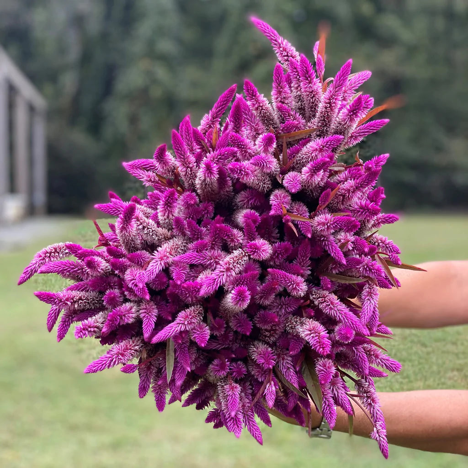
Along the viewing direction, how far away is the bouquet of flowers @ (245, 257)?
Depth: 1047 mm.
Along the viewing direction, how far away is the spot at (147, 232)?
Depth: 1076 mm.
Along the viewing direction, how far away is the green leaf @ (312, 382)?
Depth: 1076 mm.
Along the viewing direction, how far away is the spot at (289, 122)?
Depth: 1110 mm.
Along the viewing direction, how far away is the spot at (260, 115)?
Depth: 1130 mm.
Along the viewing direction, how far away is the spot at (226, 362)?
Depth: 1085 mm.
